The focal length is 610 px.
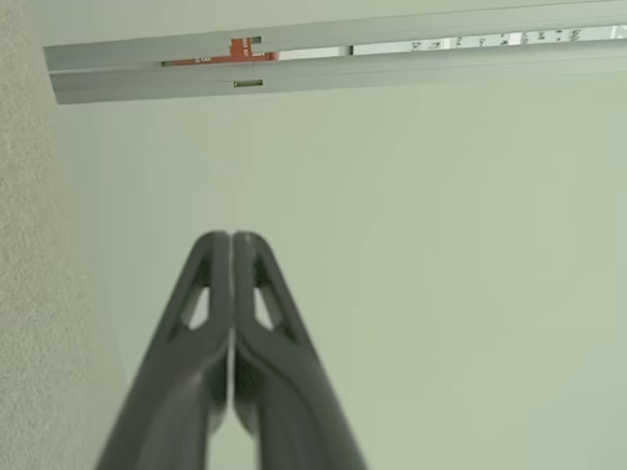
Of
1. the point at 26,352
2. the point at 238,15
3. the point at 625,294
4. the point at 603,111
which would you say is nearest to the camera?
the point at 26,352

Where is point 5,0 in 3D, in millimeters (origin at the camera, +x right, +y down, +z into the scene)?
(-165, -128, 302)

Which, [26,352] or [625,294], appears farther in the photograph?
[625,294]

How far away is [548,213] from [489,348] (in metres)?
0.248

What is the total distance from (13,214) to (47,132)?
82 millimetres

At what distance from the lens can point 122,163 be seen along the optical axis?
776 mm

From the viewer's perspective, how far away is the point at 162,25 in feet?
2.234

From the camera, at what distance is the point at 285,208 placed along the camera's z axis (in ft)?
2.728

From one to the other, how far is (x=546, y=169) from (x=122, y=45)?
0.557 meters

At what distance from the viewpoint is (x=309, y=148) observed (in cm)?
78.4

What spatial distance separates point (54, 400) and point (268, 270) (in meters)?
0.301

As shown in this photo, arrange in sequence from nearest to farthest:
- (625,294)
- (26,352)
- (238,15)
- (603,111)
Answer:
(26,352), (238,15), (603,111), (625,294)

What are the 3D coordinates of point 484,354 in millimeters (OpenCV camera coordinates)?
(263, 186, 1005)

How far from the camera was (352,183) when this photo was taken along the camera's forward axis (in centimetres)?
81.7

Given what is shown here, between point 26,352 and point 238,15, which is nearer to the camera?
point 26,352

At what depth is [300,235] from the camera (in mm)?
856

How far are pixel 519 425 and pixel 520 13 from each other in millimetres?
704

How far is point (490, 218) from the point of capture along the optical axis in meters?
0.865

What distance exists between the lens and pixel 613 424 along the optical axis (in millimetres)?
1113

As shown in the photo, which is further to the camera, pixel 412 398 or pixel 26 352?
pixel 412 398

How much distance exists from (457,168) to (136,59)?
0.429 m

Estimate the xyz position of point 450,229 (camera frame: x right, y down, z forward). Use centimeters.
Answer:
(18.5, -0.9, 86.9)

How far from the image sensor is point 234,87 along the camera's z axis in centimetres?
73.2
